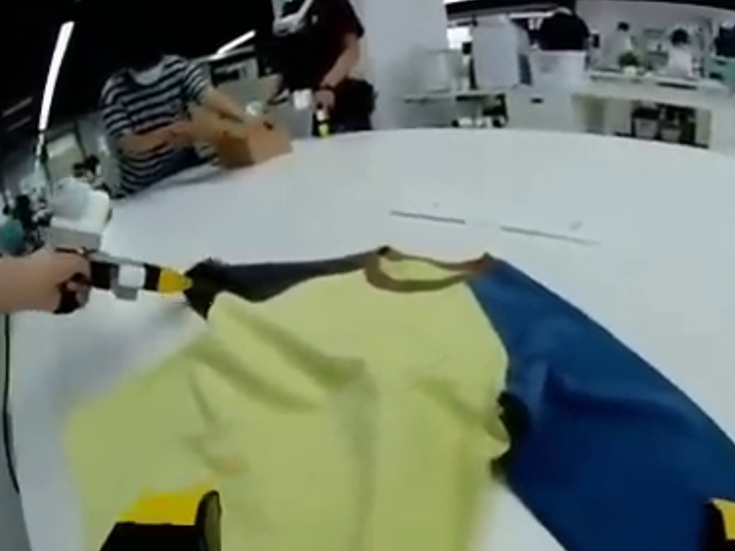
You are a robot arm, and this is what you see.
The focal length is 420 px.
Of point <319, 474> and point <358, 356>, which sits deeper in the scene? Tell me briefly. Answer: Given point <319, 474> and point <358, 356>, the farther one from the lens is point <358, 356>.
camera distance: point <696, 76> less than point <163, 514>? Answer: No.
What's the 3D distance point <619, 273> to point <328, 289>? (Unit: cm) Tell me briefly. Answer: Between point <619, 273> and point <328, 289>, the distance is 28 centimetres.
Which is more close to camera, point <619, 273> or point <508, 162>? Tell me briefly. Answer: Comparing point <619, 273> with point <508, 162>, the nearer to the camera is point <619, 273>.
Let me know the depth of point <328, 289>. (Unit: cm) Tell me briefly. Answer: From the viewpoint of this photo, point <328, 289> is 41 centimetres away.
